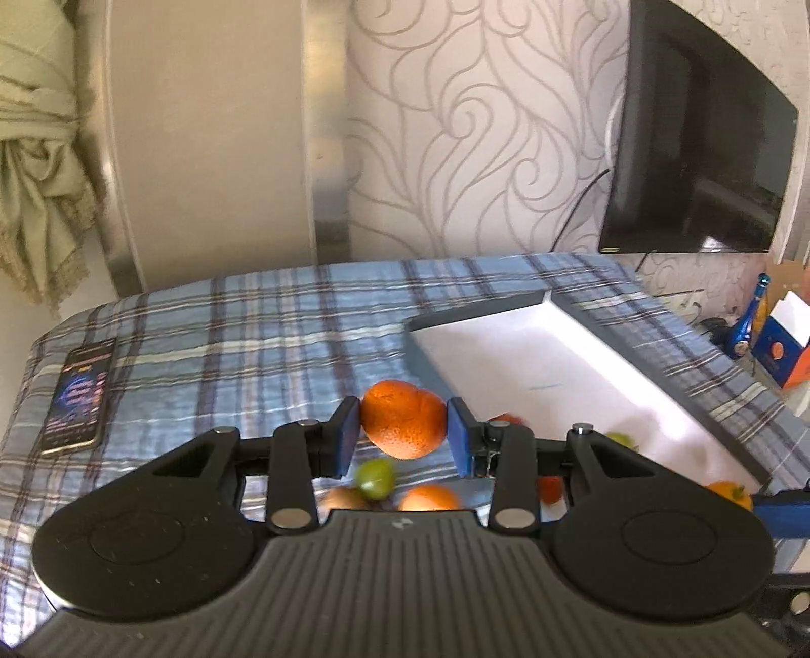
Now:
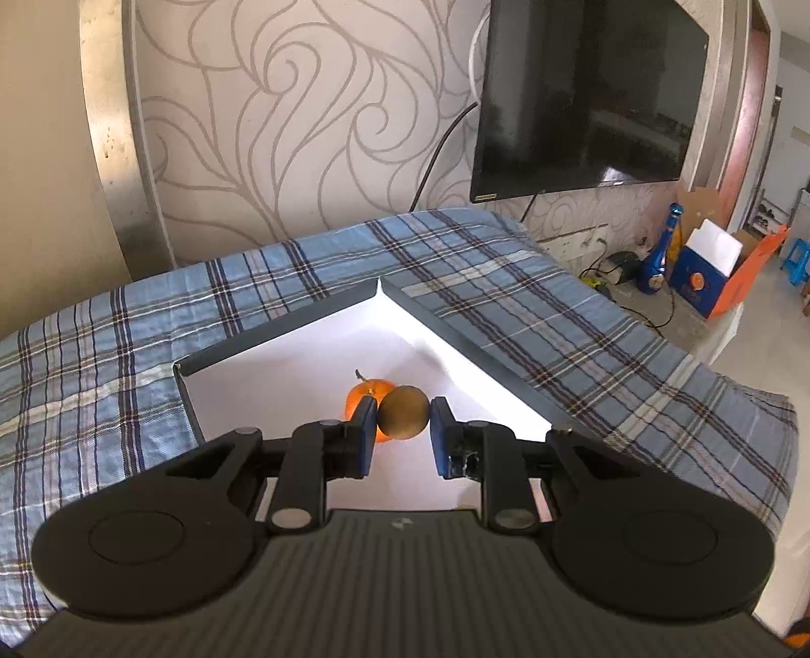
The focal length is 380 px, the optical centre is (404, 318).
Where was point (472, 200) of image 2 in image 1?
[599, 251]
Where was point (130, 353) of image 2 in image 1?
[335, 315]
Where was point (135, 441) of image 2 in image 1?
[347, 375]
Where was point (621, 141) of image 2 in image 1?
[721, 211]
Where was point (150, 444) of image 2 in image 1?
[363, 379]
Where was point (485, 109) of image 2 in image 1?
[616, 175]
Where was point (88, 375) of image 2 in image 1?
[291, 325]
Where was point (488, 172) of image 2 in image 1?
[613, 228]
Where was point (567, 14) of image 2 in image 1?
[681, 96]
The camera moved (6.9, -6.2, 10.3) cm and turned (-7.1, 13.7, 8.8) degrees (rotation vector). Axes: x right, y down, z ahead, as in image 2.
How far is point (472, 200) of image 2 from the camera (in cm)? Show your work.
Same point in image 1: (599, 251)
Lens distortion: too large to triangulate
Depth ≈ 56.4 cm
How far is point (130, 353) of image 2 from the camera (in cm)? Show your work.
Same point in image 1: (335, 315)
Lens distortion: too large to triangulate
Depth ≈ 26.6 cm
